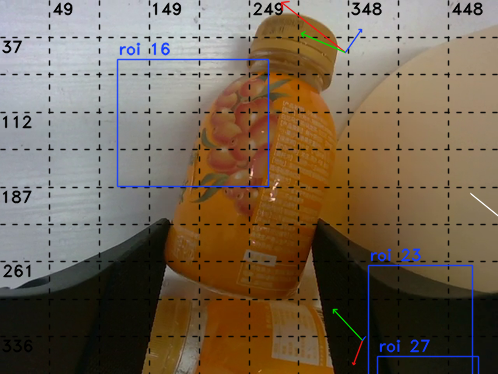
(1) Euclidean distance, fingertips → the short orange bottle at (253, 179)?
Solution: 4.9 cm.
